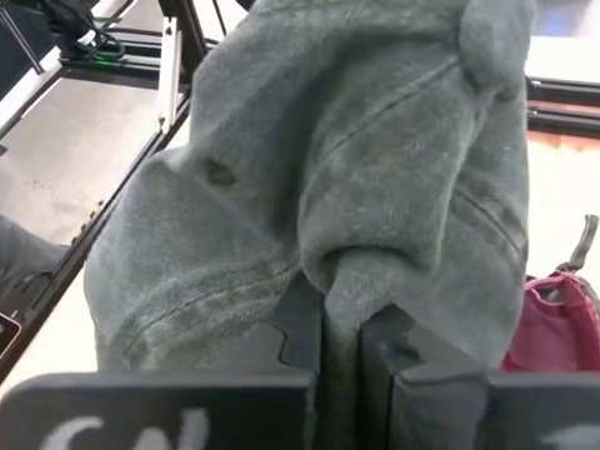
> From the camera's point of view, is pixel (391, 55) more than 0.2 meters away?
No
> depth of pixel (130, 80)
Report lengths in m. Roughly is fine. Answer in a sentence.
From where the picture was taken, pixel (130, 80) is about 0.67 meters away.
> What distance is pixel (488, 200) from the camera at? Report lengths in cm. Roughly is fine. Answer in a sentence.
Pixel (488, 200) sits 11 centimeters from the camera.
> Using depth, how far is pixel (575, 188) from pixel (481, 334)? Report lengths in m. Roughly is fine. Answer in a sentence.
Between pixel (575, 188) and pixel (481, 334), the distance is 0.42 meters.
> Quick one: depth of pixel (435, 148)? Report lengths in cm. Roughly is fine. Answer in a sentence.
In camera coordinates, pixel (435, 148) has a depth of 9 centimeters.
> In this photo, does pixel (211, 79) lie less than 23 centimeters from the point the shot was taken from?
Yes
